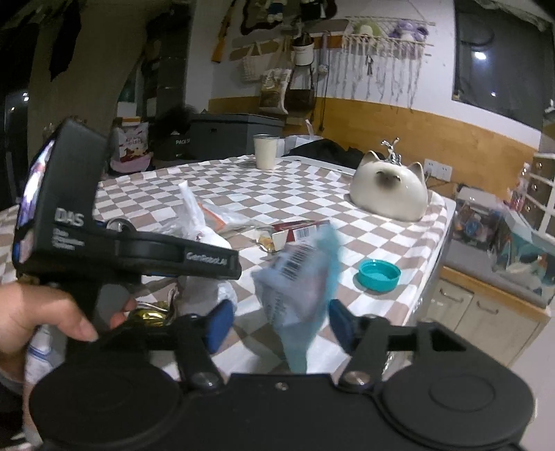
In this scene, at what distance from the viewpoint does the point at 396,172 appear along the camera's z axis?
475mm

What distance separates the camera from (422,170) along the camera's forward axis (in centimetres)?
46.7

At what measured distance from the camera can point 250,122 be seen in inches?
60.75

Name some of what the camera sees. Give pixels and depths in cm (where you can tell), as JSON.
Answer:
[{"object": "cream ceramic cat-head ornament", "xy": [390, 193], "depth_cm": 48.1}, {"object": "bench", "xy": [222, 180], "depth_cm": 64.1}, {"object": "cream tumbler", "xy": [265, 152], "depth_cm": 76.1}, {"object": "dark window", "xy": [503, 69]}]

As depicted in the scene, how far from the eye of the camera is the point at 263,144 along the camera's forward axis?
751 millimetres

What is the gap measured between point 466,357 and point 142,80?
2981mm

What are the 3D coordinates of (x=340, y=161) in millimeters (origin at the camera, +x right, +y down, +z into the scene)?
(303, -424, 1318)

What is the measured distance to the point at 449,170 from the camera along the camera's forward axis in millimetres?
1181

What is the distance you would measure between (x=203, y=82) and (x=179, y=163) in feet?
3.198

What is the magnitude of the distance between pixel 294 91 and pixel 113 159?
174.7cm

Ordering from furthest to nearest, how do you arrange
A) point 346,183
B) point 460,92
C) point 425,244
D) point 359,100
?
point 359,100 > point 460,92 > point 346,183 > point 425,244

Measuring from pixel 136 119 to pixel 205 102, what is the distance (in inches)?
28.56

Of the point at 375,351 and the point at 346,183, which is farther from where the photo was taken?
the point at 346,183

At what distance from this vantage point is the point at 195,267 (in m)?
0.144

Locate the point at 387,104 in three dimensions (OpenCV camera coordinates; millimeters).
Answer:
(623, -812, 1302)

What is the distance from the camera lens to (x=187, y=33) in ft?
5.635

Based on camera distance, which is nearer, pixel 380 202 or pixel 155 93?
pixel 380 202

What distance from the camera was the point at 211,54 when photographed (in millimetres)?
1998
